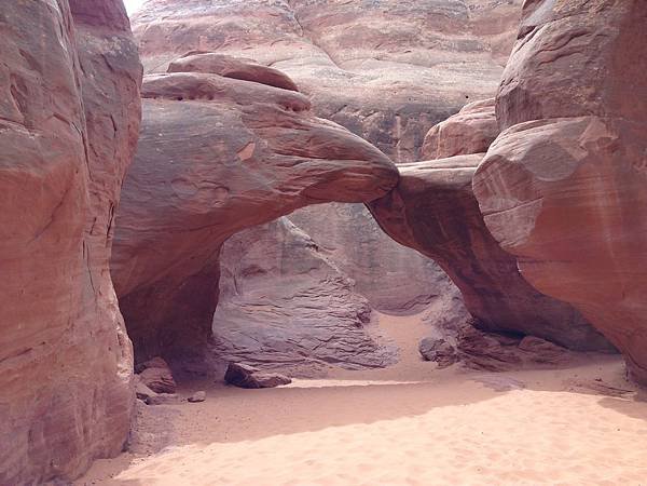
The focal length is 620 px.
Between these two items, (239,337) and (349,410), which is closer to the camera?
(349,410)

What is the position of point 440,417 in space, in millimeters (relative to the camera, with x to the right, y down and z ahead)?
(1203, 1790, 6406)

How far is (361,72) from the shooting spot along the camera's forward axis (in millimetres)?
21234

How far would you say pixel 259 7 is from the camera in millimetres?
25000

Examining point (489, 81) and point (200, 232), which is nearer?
point (200, 232)

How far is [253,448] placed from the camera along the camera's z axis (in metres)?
5.50

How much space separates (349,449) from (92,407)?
2096mm

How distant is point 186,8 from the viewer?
85.6ft

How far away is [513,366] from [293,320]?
185 inches

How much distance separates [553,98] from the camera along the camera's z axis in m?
6.47

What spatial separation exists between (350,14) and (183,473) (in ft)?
74.4

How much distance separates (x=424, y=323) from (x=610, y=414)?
335 inches

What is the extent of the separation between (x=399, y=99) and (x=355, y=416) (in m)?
13.3

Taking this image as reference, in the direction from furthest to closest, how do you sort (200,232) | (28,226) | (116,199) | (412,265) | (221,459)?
(412,265)
(200,232)
(116,199)
(221,459)
(28,226)

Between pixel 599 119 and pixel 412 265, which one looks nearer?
pixel 599 119

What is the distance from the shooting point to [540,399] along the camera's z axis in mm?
7023

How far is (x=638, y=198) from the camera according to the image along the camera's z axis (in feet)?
20.2

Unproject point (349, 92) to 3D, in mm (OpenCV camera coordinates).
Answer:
(795, -4526, 18750)

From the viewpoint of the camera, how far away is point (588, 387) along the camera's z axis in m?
7.66

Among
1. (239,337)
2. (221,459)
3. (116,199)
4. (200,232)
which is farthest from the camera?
(239,337)

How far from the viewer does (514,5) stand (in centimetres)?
2472

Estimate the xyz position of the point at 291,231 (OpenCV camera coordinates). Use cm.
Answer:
(-73, -26, 1438)

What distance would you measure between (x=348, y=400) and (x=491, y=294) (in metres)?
4.53
